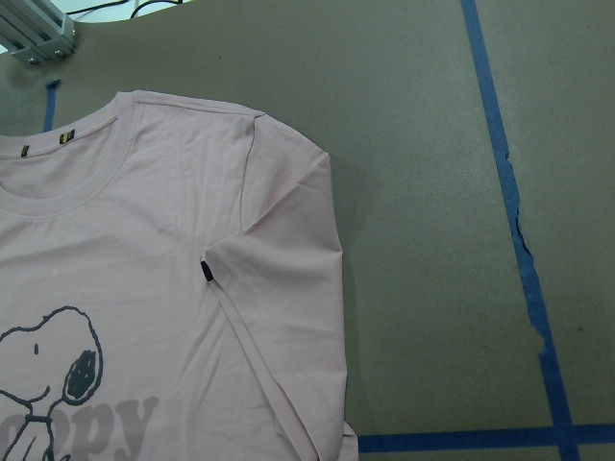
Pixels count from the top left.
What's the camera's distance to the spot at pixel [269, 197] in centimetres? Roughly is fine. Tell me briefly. I'd estimate 34 centimetres.
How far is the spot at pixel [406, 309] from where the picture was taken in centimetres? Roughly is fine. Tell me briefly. 29 centimetres.
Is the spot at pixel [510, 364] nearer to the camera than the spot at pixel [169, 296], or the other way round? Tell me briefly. The spot at pixel [510, 364] is in front.
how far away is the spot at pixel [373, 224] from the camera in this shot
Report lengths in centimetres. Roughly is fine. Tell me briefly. Roughly 32 centimetres from the viewpoint.
